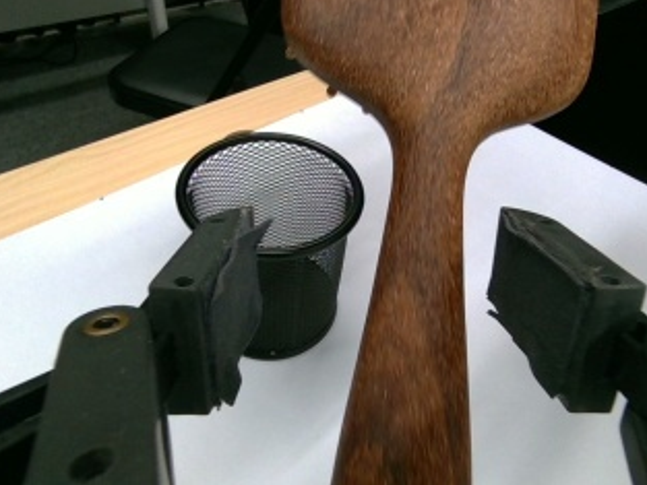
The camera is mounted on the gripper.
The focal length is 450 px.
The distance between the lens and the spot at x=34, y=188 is 38 cm.
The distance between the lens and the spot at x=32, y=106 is 151 cm.
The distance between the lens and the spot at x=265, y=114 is 48 cm.
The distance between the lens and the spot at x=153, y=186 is 36 cm.
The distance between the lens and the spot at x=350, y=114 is 45 cm.
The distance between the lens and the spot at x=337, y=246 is 22 cm.
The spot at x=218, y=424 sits 24 cm from the camera.
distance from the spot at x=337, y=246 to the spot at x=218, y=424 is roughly 11 cm
